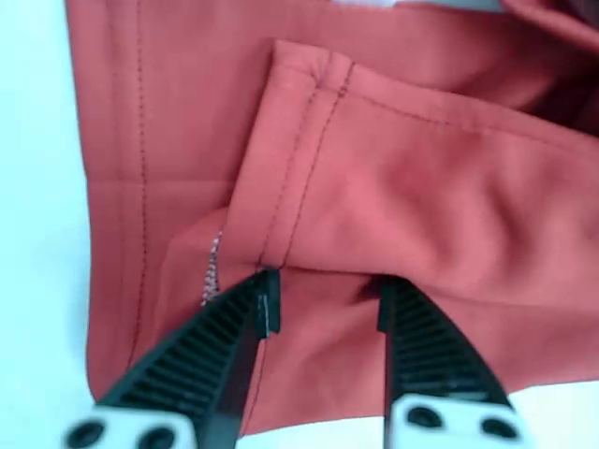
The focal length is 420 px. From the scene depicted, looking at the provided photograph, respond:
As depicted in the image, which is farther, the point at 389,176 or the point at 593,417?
the point at 593,417

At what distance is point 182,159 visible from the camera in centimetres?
12.8

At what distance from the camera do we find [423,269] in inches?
5.06

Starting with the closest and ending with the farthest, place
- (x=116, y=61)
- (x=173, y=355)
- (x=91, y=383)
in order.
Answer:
(x=173, y=355) → (x=116, y=61) → (x=91, y=383)

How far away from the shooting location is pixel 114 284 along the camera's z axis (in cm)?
14.3

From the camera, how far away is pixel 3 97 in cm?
12.8

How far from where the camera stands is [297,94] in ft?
0.38

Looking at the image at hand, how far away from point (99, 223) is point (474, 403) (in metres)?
0.12

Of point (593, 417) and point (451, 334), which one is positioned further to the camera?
point (593, 417)

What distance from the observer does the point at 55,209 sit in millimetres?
140

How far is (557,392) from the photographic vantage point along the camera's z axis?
6.69 inches

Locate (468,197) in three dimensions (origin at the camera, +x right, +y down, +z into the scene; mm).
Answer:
(50, -8, 125)

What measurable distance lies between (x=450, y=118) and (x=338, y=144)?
0.03m

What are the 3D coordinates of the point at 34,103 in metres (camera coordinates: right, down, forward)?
(-0.080, -0.037, 0.128)

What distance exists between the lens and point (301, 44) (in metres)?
0.12

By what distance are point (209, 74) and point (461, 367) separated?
0.323 feet

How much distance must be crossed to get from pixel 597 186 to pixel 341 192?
0.244 feet

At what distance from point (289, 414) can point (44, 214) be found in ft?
0.37

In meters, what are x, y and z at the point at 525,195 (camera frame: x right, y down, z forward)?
(0.066, -0.009, 0.125)

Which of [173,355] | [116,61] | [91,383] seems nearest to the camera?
[173,355]

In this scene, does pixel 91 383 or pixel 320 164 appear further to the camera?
pixel 91 383

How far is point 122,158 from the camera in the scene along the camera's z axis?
0.421 ft
